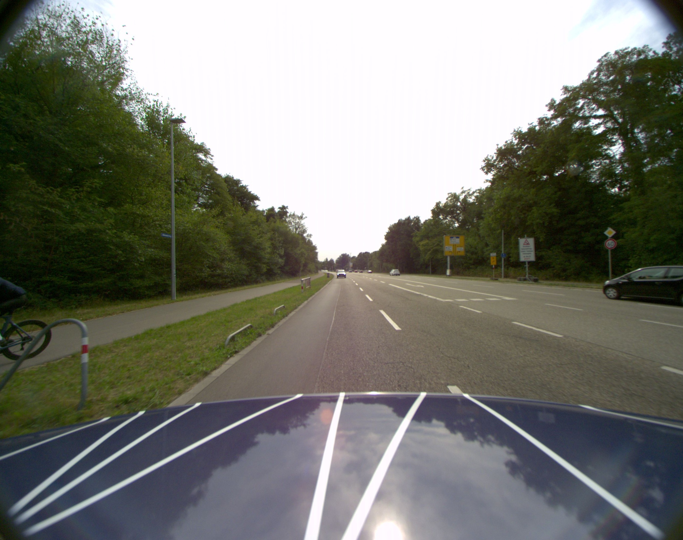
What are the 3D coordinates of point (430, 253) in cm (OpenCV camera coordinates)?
(1892, -417, 5184)

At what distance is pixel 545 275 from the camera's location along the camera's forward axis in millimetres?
24876

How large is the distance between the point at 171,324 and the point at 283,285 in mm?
17767

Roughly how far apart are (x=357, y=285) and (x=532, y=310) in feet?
54.5

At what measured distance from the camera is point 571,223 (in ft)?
76.6

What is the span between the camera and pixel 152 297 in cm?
1194

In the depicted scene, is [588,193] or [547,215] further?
[547,215]

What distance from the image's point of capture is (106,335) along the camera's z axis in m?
6.30

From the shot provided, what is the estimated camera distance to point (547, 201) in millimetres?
22829

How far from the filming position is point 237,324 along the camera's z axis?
7.65m

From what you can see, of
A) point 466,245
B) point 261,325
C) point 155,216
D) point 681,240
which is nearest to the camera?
point 261,325

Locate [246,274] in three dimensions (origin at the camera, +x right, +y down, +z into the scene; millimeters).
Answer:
(-8180, 133, 20359)

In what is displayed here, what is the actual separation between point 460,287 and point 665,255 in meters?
13.1

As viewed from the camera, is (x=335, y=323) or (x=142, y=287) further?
(x=142, y=287)

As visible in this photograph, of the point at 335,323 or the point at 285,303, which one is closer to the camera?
the point at 335,323

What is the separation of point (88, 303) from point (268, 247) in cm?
1657

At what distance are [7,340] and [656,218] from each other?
28254mm

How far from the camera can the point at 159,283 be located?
40.0 feet

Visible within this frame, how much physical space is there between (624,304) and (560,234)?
19645 mm

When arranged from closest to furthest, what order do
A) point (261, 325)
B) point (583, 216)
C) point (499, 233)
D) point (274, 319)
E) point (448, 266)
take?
1. point (261, 325)
2. point (274, 319)
3. point (583, 216)
4. point (499, 233)
5. point (448, 266)

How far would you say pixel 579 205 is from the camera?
75.1 ft

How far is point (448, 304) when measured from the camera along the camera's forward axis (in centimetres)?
1091

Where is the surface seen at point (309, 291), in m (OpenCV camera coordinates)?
(-2.63, 1.47, 18.72)
